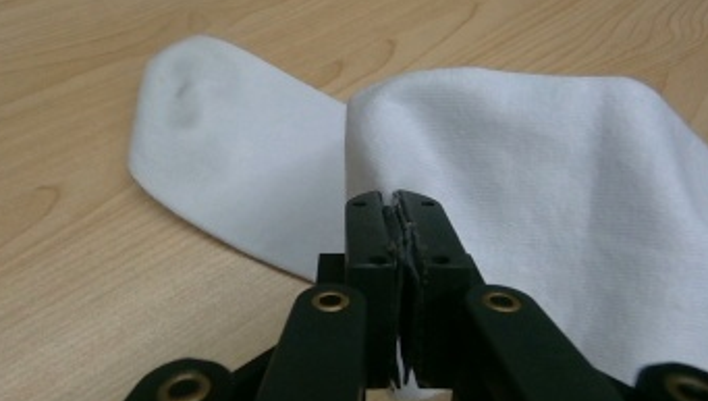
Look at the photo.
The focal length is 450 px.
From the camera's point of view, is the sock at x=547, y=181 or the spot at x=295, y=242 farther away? spot at x=295, y=242
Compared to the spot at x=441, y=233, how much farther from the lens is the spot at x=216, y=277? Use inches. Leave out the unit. 3.0
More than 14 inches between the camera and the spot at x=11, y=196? No.
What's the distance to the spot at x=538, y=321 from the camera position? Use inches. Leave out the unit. 2.6
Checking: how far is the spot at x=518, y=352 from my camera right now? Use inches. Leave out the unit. 2.4
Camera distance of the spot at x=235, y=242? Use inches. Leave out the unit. 6.5
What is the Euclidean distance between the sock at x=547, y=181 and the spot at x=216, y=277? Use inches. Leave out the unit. 4.5
